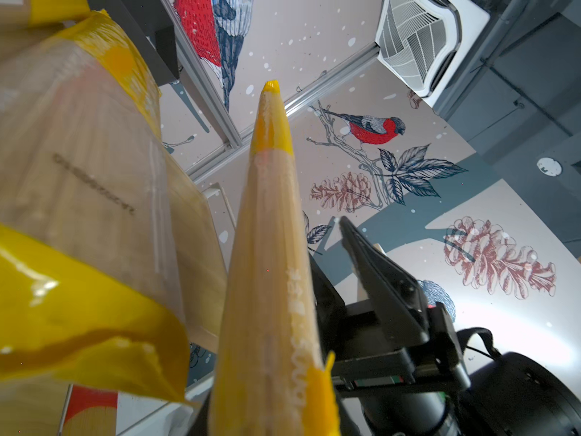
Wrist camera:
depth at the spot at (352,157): 73.8 cm
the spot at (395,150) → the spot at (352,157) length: 11.8 cm
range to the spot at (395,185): 70.2 cm
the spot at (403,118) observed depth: 74.3 cm
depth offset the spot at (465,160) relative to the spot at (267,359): 63.5 cm
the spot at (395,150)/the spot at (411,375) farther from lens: the spot at (395,150)
